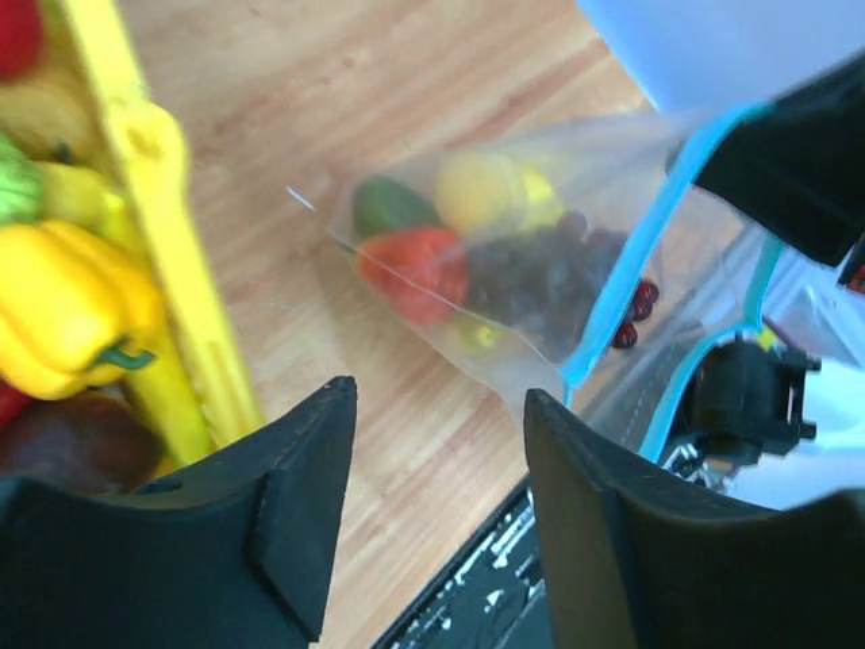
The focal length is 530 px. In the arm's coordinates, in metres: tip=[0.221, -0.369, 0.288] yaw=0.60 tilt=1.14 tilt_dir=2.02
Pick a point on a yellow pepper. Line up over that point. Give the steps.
Yellow pepper: pixel (61, 304)
Where the gripper would land: (329, 434)
Offset right in the image: about -0.143 m
Offset up in the image: about 0.048 m
Image right, in the arm's axes = (cos(yaw), sin(yaw)) = (cos(0.60), sin(0.60)) = (0.825, 0.565)
Image up, in the arm's axes = (-sin(yaw), cos(yaw)) = (-0.565, 0.825)
Move = offset right * image right + offset up * image up = -0.143 * (0.825, 0.565) + 0.048 * (-0.565, 0.825) = (-0.145, -0.041) m
New position = tip + move = (0.221, -0.369) + (-0.145, -0.041) = (0.076, -0.410) m
Distance to move = sqrt((-0.145)^2 + (-0.041)^2) = 0.151 m
Lined up to begin with (within 0.02 m)? 0.151 >= 0.02, so no
